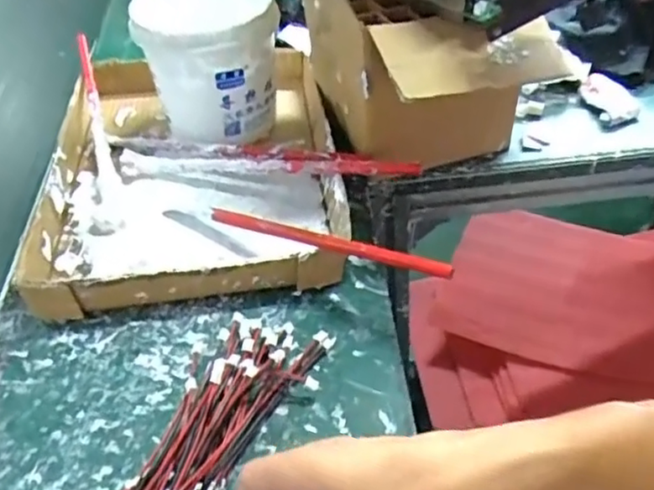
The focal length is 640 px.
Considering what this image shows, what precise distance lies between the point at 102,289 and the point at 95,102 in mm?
241

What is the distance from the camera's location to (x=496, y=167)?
1.848ft

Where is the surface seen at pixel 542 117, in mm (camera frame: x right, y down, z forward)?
(210, -125, 611)

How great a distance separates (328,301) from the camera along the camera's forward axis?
1.526 ft

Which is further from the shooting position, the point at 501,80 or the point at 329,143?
the point at 329,143

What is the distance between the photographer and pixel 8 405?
0.422 meters

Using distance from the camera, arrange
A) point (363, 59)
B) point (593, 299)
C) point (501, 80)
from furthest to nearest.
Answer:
point (593, 299) > point (363, 59) > point (501, 80)

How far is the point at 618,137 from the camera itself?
57.6 cm

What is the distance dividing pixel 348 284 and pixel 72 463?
21.4cm

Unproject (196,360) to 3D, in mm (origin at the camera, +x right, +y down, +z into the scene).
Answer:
(-87, 77, 434)

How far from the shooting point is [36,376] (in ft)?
1.434

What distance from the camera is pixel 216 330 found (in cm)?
44.8

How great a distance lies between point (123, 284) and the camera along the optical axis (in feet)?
1.490

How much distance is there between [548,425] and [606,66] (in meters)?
0.477

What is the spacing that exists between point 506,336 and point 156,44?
27.18 inches

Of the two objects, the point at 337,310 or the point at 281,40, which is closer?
the point at 337,310

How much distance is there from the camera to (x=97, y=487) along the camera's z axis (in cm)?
37.8

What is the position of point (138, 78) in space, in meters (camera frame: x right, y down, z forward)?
(-0.192, -0.170, 0.665)

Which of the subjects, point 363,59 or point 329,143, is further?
point 329,143

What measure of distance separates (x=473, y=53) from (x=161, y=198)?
11.24 inches

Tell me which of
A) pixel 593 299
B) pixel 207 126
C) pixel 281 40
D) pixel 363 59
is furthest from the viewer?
pixel 593 299

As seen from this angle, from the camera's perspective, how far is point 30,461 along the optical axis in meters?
0.392

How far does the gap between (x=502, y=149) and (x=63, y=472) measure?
16.61 inches
